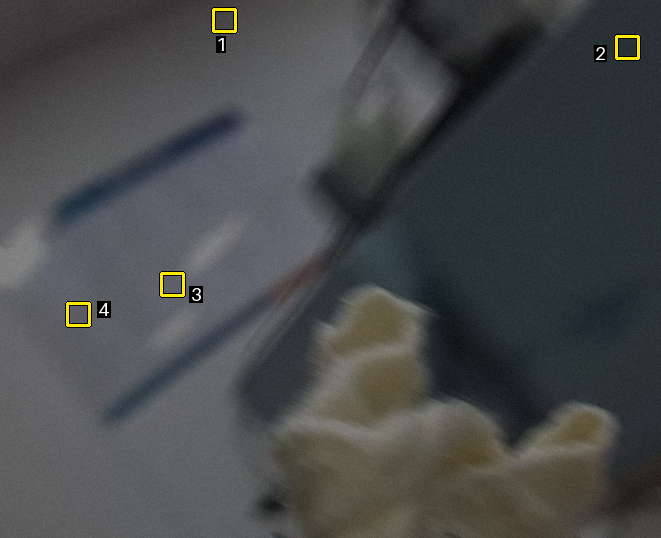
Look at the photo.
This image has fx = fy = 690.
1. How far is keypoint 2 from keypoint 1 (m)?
2.88
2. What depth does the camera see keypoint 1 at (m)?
2.94
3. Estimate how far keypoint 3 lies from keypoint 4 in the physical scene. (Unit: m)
0.34
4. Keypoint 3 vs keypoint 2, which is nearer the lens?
keypoint 2
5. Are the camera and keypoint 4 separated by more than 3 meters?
no
